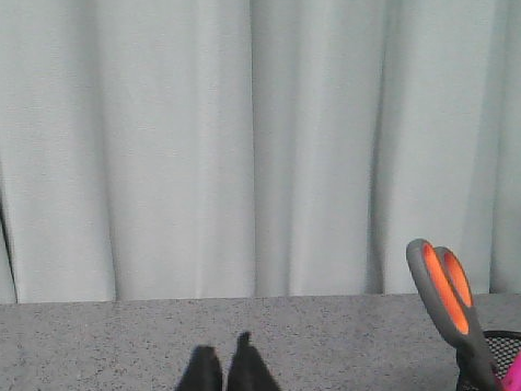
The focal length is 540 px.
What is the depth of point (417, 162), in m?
0.582
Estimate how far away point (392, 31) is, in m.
0.553
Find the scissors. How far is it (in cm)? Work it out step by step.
Location: (438, 274)
Edges: (423, 238), (486, 386)
Span in the image = √((486 − 423)² + (386 − 238)²) = 161 px
Actual span ≈ 9.9 cm
Depth = focal length × actual span / span in the image = 540 × 9.9 / 161 = 33.2 cm
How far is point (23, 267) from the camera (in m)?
0.580
